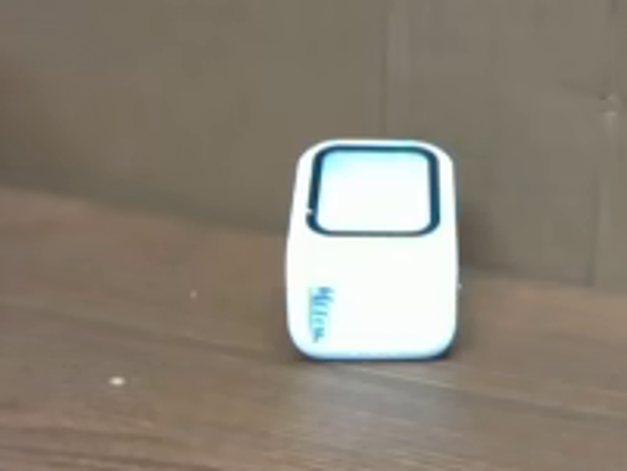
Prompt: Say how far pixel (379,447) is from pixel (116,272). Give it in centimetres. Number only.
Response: 27.3

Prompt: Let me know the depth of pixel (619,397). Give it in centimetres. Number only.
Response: 50.0

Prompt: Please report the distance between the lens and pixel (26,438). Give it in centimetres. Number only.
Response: 50.1

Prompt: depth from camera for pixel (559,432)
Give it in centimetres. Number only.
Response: 47.5

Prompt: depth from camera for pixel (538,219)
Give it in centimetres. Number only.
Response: 64.4

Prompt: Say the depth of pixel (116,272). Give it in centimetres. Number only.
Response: 68.7

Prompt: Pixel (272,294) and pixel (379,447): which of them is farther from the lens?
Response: pixel (272,294)

